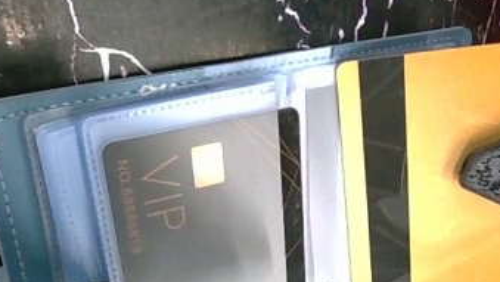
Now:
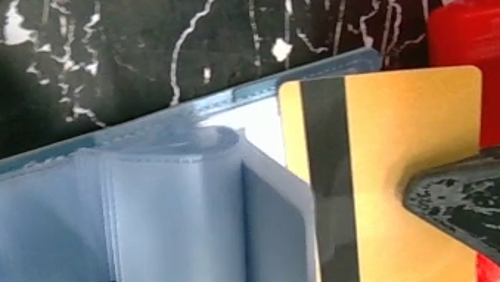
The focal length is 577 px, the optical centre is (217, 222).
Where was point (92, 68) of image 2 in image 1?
out of view
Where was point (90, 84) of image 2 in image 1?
out of view
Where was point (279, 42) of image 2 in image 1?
out of view
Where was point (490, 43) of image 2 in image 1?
out of view
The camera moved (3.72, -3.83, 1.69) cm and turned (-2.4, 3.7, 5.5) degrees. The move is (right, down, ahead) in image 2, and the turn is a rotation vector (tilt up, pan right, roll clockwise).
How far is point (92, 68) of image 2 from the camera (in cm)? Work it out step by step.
Match in image 1: out of view, so can't triangulate
Depth by eye: about 13.7 cm
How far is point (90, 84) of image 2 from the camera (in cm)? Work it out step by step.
Match in image 1: out of view, so can't triangulate
Depth by eye: about 13.8 cm
